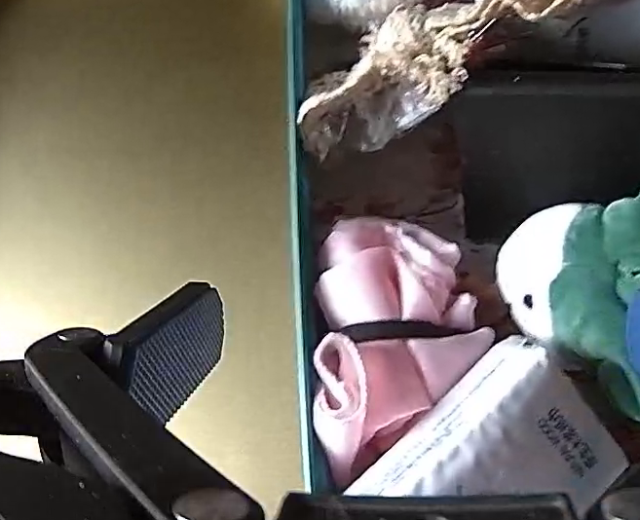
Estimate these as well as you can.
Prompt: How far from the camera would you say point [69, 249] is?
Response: Point [69, 249] sits about 11.1 in away.

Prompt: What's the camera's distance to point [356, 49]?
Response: Maybe 11.0 in.

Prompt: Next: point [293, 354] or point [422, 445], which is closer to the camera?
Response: Point [422, 445], by the look of it.

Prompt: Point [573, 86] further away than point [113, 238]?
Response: No.

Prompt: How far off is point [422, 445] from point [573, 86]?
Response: My estimate is 4.8 in.

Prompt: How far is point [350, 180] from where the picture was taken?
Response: About 11.2 in.

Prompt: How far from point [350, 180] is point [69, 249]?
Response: ~4.6 in

